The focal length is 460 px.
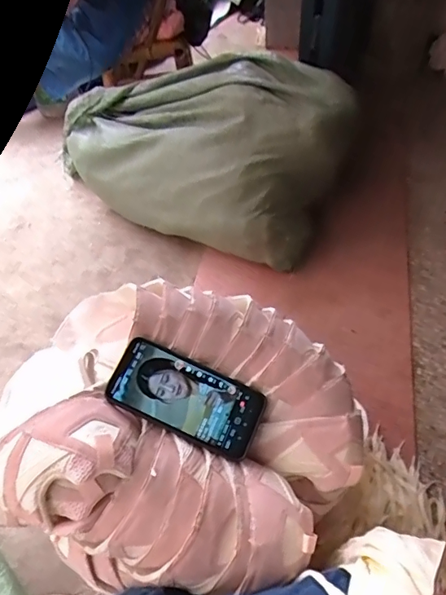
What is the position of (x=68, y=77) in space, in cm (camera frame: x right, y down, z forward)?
(-50.4, -71.6, 150.6)

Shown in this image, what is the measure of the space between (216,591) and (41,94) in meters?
1.664

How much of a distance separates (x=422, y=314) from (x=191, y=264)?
581 millimetres

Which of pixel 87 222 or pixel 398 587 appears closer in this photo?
pixel 398 587

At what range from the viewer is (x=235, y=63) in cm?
105.8

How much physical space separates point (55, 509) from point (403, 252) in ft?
3.277

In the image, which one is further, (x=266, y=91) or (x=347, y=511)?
(x=266, y=91)

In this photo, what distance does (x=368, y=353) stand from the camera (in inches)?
39.68

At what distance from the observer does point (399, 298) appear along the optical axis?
1.091 metres

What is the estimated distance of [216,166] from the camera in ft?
3.461

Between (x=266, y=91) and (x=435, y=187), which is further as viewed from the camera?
(x=435, y=187)

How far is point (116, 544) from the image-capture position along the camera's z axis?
0.447 meters

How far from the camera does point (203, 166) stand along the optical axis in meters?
1.059

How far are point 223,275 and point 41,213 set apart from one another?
0.639 meters

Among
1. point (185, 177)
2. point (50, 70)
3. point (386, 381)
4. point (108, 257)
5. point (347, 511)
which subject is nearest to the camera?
point (347, 511)

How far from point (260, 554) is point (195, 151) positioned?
33.10 inches

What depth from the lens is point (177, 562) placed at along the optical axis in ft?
1.406

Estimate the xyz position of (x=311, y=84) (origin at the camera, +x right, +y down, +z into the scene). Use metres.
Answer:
(0.203, -0.488, 1.058)

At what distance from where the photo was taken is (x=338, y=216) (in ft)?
3.849

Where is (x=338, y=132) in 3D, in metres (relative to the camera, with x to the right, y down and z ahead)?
(0.269, -0.382, 1.069)

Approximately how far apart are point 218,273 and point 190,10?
0.987 meters

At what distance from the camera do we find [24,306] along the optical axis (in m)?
1.203

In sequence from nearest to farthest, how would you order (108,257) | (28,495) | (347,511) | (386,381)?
(28,495)
(347,511)
(386,381)
(108,257)
